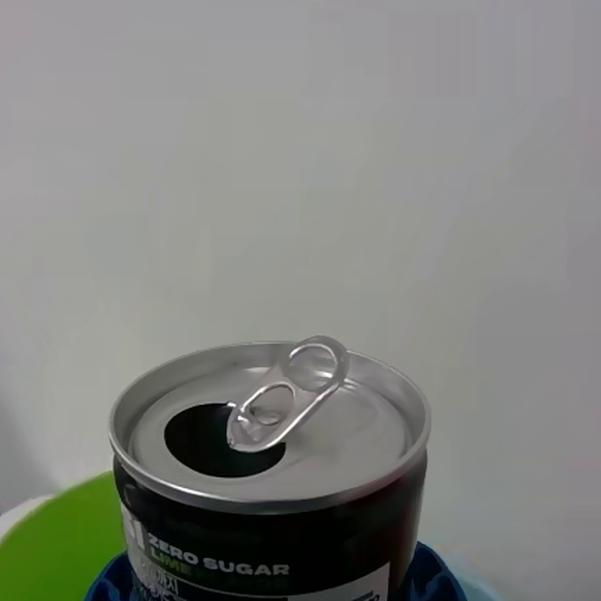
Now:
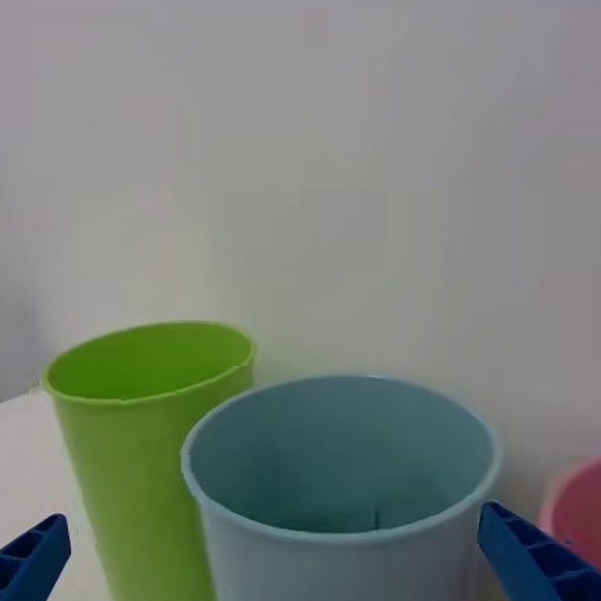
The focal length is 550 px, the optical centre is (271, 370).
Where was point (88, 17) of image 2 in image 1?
[0, 126]
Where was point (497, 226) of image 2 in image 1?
[514, 362]
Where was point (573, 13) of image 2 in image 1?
[584, 97]
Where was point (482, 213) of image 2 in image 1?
[491, 346]
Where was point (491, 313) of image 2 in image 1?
[522, 464]
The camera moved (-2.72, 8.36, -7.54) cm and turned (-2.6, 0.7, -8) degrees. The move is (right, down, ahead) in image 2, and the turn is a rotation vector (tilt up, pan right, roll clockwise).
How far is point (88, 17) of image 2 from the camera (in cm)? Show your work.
Match in image 1: (0, 126)
Lens distortion: too large to triangulate
Depth ≈ 53.1 cm
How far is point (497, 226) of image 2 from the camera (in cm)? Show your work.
Match in image 1: (514, 362)
Lens distortion: small
Corrected for the turn = (514, 362) rotated by (2.6, -0.7, 8) degrees = (507, 370)
Shift in y = 370 - 226 = 144 px
Pixels from centre = 370 - 370 = 0 px
Depth = (focal length · move down - pixels from centre · move ahead) / shift = (550 · 8.36 - 0 · (-7.54)) / 144 = (4598 - 0) / 144 = 4598 / 144 = 31.9 cm
